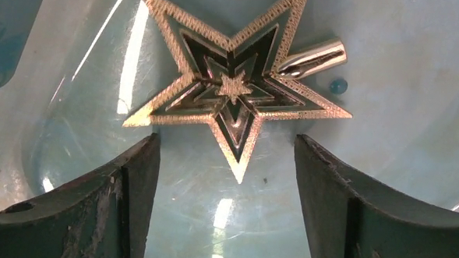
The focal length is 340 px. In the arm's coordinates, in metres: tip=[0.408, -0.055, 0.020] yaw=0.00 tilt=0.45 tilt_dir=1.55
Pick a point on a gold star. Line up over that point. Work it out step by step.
Gold star: pixel (197, 100)
Spot straight below the gripper: (226, 143)
Offset right in the image: about -0.012 m
Offset up in the image: about 0.023 m
Image right, in the arm's axes = (cos(yaw), sin(yaw)) = (cos(0.00), sin(0.00)) = (1.000, 0.000)
Image up, in the arm's axes = (-sin(yaw), cos(yaw)) = (0.000, 1.000)
Move = offset right * image right + offset up * image up = -0.012 * (1.000, 0.000) + 0.023 * (0.000, 1.000) = (-0.012, 0.023) m
Target = tip + move = (0.408, -0.055) + (-0.012, 0.023) = (0.396, -0.032) m
Distance to move = sqrt((-0.012)^2 + 0.023^2) = 0.026 m
Lined up before moving (within 0.02 m)? 0.026 >= 0.02, so no
